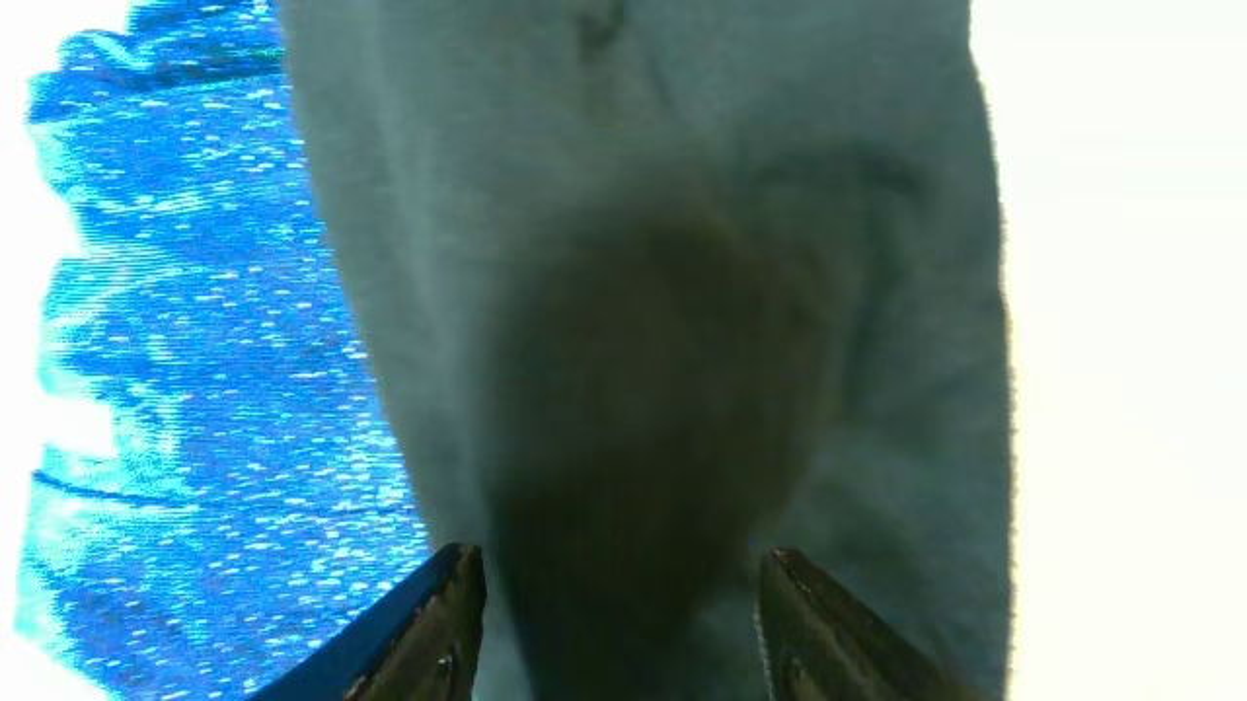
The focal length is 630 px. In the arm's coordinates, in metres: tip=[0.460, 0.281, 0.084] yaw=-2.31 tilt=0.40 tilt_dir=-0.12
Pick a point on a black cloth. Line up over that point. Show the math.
Black cloth: at (663, 293)
Spot straight below the gripper: (651, 517)
Offset right in the picture ≈ 0.001 m
Offset up in the picture ≈ 0.042 m
Picture right, in the arm's axes = (cos(yaw), sin(yaw)) = (cos(-2.31), sin(-2.31)) = (-0.674, -0.739)
Picture up, in the arm's axes = (-sin(yaw), cos(yaw)) = (0.739, -0.674)
Move = offset right * picture right + offset up * picture up = 0.001 * (-0.674, -0.739) + 0.042 * (0.739, -0.674) = (0.030, -0.029) m
Target = tip + move = (0.460, 0.281) + (0.030, -0.029) = (0.490, 0.252) m
Distance to move = sqrt(0.030^2 + (-0.029)^2) = 0.042 m
Lined up before the move (within 0.02 m)? 0.042 >= 0.02, so no
